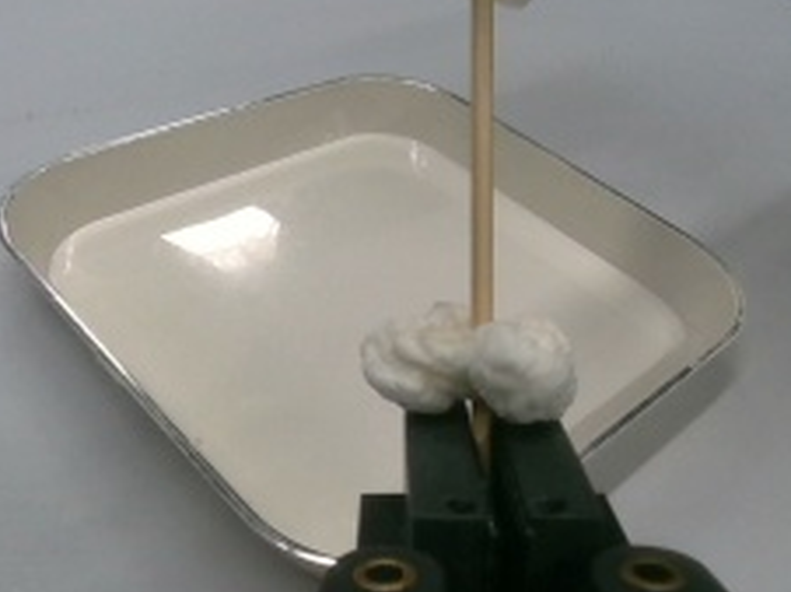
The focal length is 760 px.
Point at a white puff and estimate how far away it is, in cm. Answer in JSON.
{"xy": [523, 373], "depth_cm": 7.7}
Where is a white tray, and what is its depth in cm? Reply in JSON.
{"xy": [229, 239], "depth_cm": 21.2}
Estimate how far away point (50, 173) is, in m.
0.195
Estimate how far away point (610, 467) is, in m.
0.176
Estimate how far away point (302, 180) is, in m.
0.236
